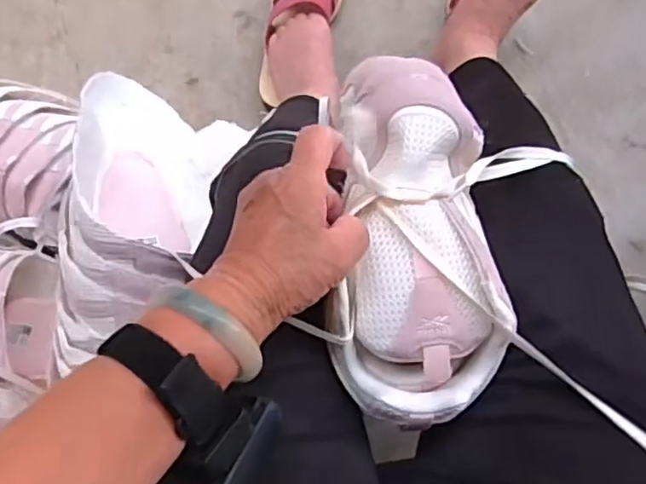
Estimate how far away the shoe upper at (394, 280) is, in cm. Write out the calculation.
Endpoints: (426, 60), (415, 426)
True size ≈ 23.8 cm
Size in pixels = √((426 − 415)² + (426 − 60)²) = 366 px
Focal length ≈ 640 px
Distance from the camera = focal length × true size / size in pixels = 640 × 23.8 / 366 = 41.6 cm
